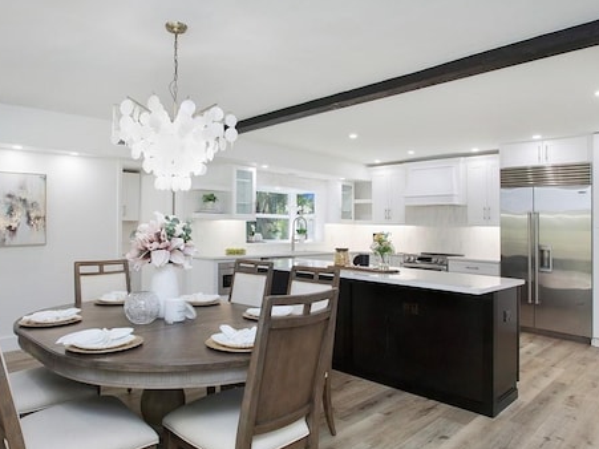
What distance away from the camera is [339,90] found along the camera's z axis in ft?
11.7

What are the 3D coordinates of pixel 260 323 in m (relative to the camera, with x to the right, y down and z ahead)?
(-0.14, 0.35, 1.54)

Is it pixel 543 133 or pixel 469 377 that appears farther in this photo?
pixel 543 133

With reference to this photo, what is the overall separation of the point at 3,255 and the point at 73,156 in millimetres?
1225

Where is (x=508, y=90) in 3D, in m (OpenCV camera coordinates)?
(1.66, -1.07, 3.58)

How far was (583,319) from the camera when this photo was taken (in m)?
5.02

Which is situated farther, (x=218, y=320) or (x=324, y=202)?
(x=324, y=202)

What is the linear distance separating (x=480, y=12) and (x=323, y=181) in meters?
5.28

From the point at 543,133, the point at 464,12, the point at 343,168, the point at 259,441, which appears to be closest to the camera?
the point at 259,441

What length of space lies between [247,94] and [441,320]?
2.38 m

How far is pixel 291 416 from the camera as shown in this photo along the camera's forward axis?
1750mm

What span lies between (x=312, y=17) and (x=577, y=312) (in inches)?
180

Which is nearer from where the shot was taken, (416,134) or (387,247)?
(387,247)

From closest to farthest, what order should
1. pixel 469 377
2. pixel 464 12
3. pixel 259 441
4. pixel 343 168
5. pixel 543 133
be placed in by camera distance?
pixel 259 441, pixel 464 12, pixel 469 377, pixel 543 133, pixel 343 168

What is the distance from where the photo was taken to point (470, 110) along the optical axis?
417cm

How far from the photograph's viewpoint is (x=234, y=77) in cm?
326

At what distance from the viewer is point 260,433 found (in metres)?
1.62

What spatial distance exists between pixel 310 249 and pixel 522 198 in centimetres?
326

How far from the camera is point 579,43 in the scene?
8.18ft

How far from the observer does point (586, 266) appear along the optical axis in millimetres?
4996

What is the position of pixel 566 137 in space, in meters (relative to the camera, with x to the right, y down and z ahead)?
(3.07, -1.00, 5.21)

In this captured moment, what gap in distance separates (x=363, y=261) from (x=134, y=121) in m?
2.69

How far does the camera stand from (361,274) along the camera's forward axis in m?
3.75
